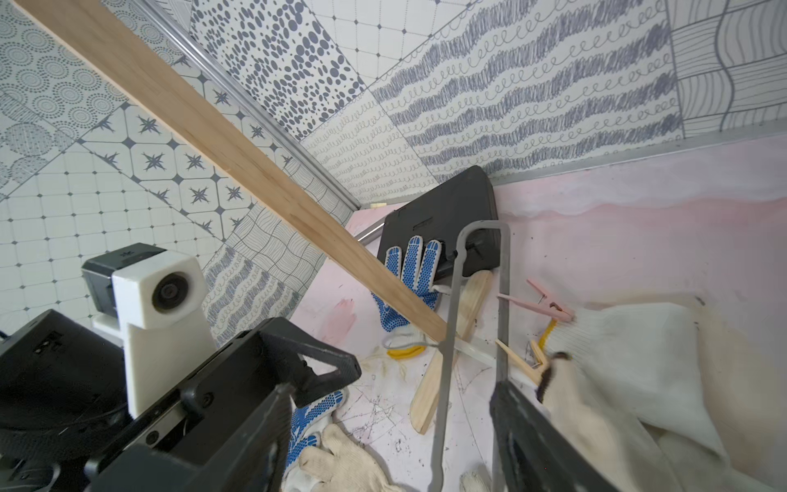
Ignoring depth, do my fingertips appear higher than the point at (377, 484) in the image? Yes.
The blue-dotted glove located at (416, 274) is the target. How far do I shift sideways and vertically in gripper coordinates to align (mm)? Shift 42 mm right and 163 mm down.
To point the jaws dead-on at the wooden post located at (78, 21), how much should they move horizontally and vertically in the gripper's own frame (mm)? It's 158 mm left and 118 mm up.
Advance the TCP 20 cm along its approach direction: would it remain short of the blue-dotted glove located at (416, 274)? yes
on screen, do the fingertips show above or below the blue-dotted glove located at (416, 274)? In the 2D image, the fingertips are below the blue-dotted glove located at (416, 274).
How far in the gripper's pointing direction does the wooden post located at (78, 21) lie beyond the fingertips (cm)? That'd be 10.5 cm.
